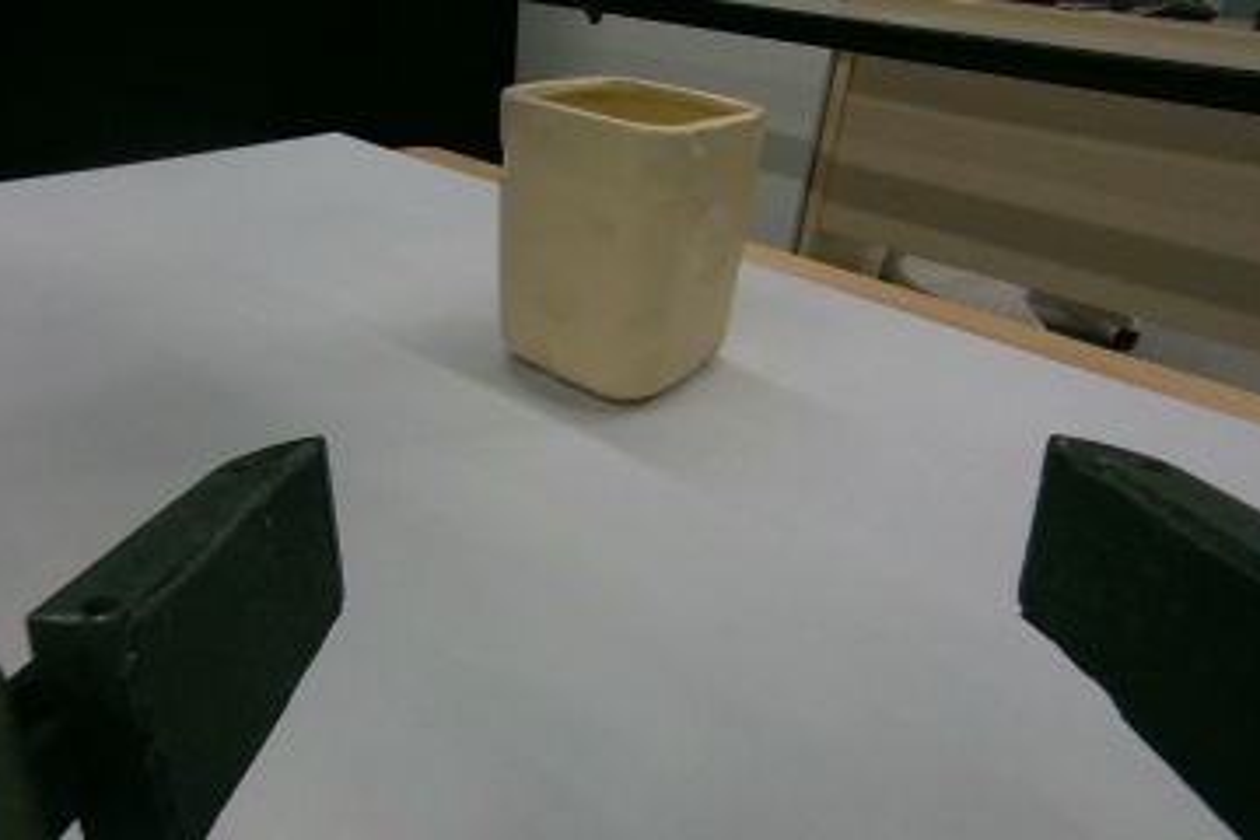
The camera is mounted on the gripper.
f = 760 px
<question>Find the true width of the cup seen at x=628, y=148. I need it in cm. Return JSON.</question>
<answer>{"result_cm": 9.5}</answer>
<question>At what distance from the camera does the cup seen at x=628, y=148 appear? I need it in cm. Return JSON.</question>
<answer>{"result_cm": 25.0}</answer>
